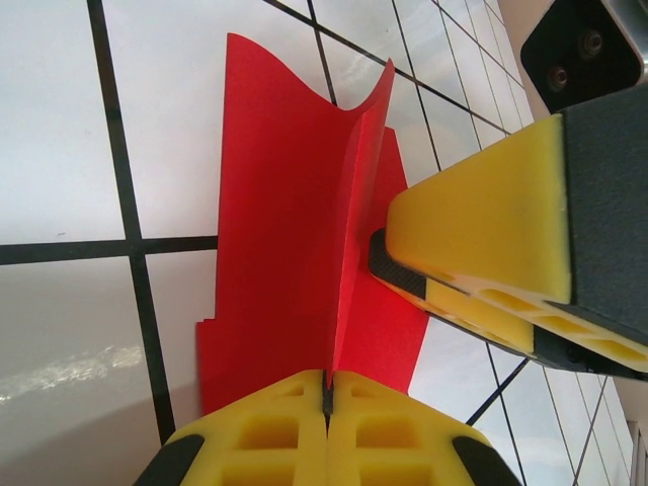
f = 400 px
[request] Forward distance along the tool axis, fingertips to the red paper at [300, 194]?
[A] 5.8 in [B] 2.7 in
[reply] [B] 2.7 in
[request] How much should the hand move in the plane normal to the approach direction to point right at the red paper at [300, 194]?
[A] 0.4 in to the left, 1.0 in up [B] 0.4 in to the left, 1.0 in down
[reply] [A] 0.4 in to the left, 1.0 in up
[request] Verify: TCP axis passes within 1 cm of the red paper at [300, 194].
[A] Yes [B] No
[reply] [B] No
